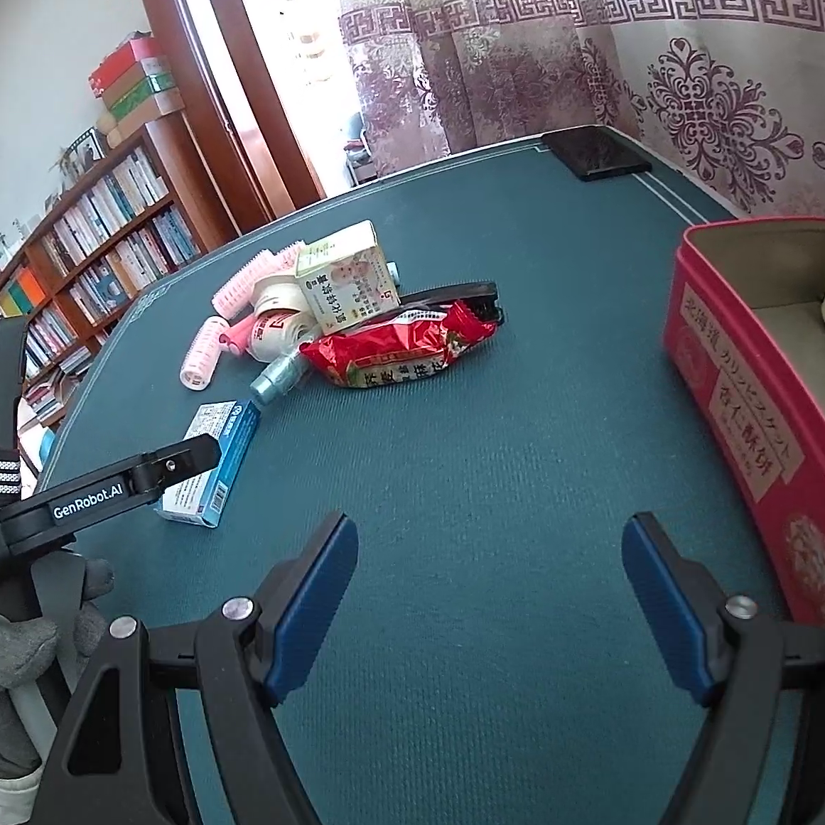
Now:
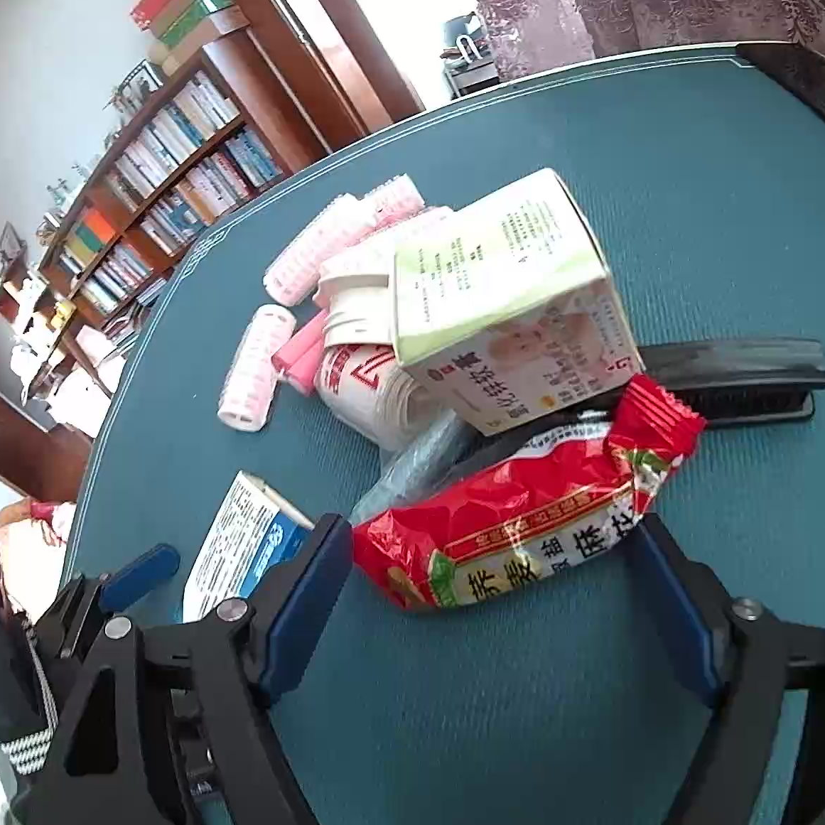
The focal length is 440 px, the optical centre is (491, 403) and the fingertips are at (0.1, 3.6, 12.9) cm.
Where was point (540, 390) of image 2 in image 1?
[351, 304]
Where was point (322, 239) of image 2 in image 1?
[250, 275]
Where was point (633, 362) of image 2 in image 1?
[393, 295]
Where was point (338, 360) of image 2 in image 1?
[262, 322]
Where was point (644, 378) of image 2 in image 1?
[406, 303]
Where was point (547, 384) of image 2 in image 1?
[354, 301]
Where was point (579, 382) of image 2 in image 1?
[368, 303]
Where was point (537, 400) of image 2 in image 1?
[350, 311]
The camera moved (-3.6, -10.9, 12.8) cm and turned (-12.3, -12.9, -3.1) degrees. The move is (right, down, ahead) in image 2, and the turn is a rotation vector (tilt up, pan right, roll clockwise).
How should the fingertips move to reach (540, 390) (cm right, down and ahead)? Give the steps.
Same point in image 1: (351, 304)
Lens distortion: small
Without the rotation = (351, 304) rotated by (12.3, 12.9, 3.1) degrees = (457, 200)
Shift in y = 200 − 390 = -190 px
Pixels from centre = 200 − 403 = -203 px
Depth = (focal length × move down − pixels from centre × move ahead) / shift = (440 × (-10.9) − (-203) × 12.8) / (-190) = (-4796 − (-2598.4)) / (-190) = -2197.6 / (-190) = 11.6 cm
Right of the camera = (x − centre x) × depth / focal length = (540 − 491) × 11.6 / 440 = 1.3 cm
Down from the camera = (y − centre y) × depth / focal length = (390 − 403) × 11.6 / 440 = -0.3 cm
From the fingertips = (right, down, depth) − fingertips = (1.3, -0.3, 11.6) − (0.1, 3.6, 12.9) = (1.2, -3.9, -1.3) cm
Between the fingers? no
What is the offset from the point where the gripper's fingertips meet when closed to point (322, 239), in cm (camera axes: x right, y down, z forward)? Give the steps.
Same point in image 1: (250, 275)
Lens distortion: too large to triangulate
Depth by eye ≈ 22.4 cm
Right of the camera ≈ -9.6 cm
Down from the camera ≈ -9.3 cm
From the fingertips = (right, down, depth) − fingertips = (-9.6, -9.3, 22.4) − (0.1, 3.6, 12.9) = (-9.7, -12.9, 9.5) cm
Between the fingers? no
